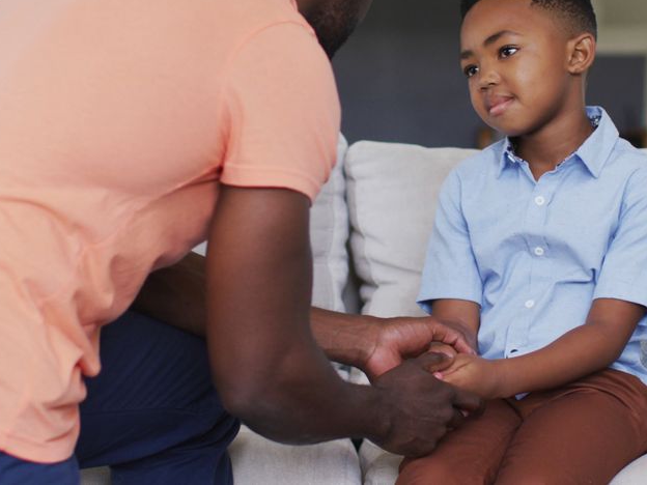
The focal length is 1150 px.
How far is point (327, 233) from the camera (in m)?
2.074
